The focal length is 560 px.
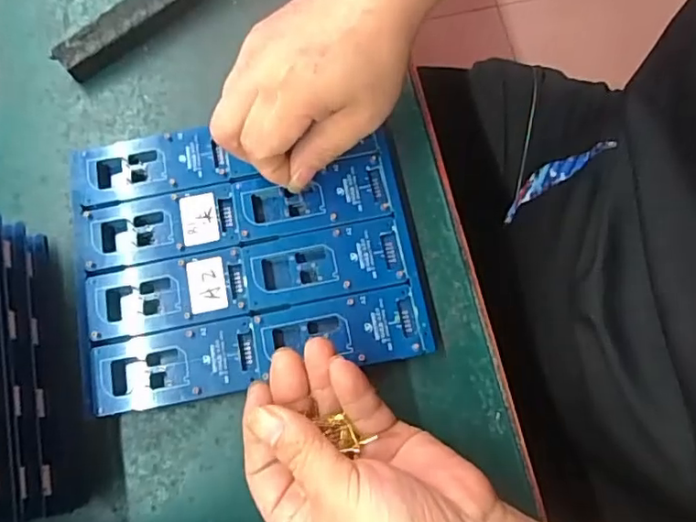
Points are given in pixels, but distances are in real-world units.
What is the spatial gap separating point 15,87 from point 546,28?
1.284m

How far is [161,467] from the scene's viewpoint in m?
0.305

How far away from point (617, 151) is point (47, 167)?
36.4 centimetres

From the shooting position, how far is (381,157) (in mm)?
339

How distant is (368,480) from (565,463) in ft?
0.865

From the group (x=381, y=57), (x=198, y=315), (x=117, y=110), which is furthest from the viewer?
(x=117, y=110)

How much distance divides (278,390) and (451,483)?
0.089 meters

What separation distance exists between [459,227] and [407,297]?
5.8 centimetres

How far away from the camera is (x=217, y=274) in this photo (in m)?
0.320

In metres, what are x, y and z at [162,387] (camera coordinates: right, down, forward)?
(-0.101, 0.069, 0.304)

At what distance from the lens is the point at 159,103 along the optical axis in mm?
370

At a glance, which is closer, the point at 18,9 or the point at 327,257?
the point at 327,257

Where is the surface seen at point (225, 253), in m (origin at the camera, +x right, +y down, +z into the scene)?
(-0.071, -0.005, 0.324)

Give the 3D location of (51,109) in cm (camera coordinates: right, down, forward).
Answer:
(-19.8, -10.1, 37.3)

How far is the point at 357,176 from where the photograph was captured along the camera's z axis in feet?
1.099

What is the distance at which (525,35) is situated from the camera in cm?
136.5

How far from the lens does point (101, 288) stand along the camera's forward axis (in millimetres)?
320

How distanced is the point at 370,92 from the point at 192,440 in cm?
21.0

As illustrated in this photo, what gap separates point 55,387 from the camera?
32.4 centimetres

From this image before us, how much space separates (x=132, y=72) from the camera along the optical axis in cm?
37.7

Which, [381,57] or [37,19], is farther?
[37,19]

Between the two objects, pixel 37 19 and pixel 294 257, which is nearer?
pixel 294 257

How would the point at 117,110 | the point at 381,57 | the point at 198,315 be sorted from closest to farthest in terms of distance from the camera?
the point at 381,57 < the point at 198,315 < the point at 117,110
